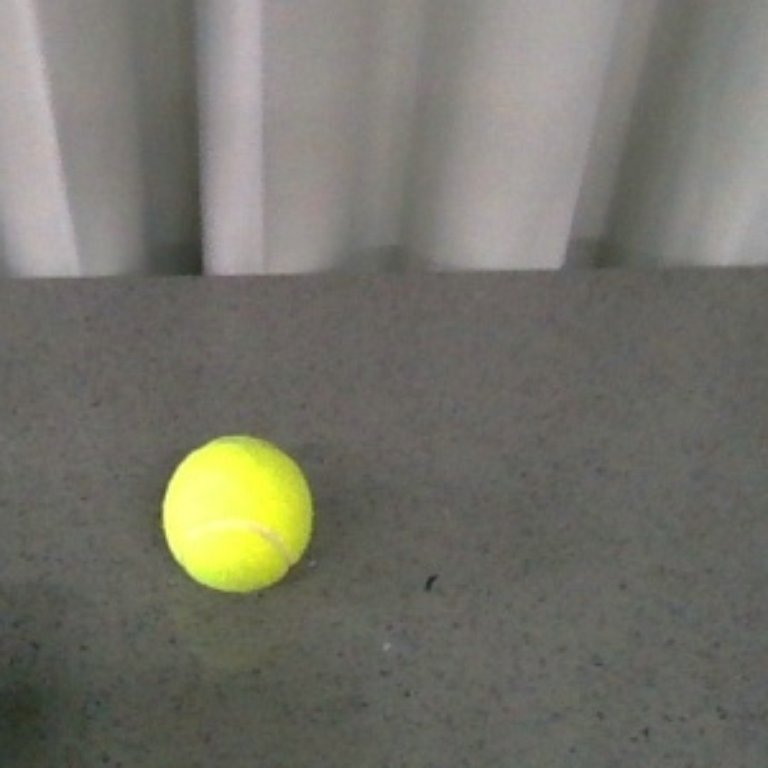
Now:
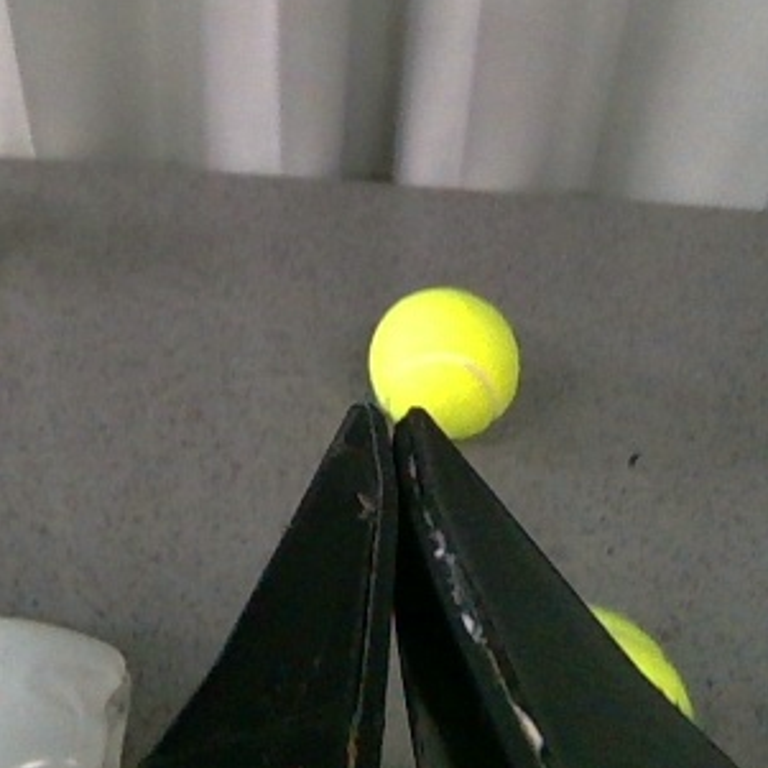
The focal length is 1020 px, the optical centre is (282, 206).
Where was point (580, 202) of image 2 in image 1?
[383, 277]
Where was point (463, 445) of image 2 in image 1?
[262, 594]
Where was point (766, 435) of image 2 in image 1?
[555, 536]
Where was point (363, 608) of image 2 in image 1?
on the gripper
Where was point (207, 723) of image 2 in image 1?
on the gripper
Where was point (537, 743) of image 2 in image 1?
on the gripper
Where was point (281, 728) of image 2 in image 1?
on the gripper
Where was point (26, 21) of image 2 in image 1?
out of view
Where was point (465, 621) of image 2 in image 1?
on the gripper
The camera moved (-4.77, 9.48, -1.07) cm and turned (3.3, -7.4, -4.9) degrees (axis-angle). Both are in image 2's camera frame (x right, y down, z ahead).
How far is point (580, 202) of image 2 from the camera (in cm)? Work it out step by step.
Match in image 1: (383, 277)
Lens distortion: small
Without the rotation = (383, 277) rotated by (-3.3, 7.4, 4.9) degrees = (510, 353)
Shift in y = 353 - 202 = 151 px
Pixels from centre = 353 - 206 = 147 px
Depth = (focal length × move down - pixels from centre × move ahead) / shift = (1020 × 9.48 - 147 × (-1.07)) / 151 = (9669.6 - (-157.29)) / 151 = 9826.89 / 151 = 65.1 cm
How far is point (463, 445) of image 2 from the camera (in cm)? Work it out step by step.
Match in image 1: (262, 594)
Lens distortion: small
Without the rotation = (262, 594) rotated by (-3.3, 7.4, 4.9) degrees = (358, 667)
Shift in y = 667 - 445 = 222 px
Pixels from centre = 667 - 206 = 461 px
Depth = (focal length × move down - pixels from centre × move ahead) / shift = (1020 × 9.48 - 461 × (-1.07)) / 222 = (9669.6 - (-493.27)) / 222 = 10162.87 / 222 = 45.8 cm
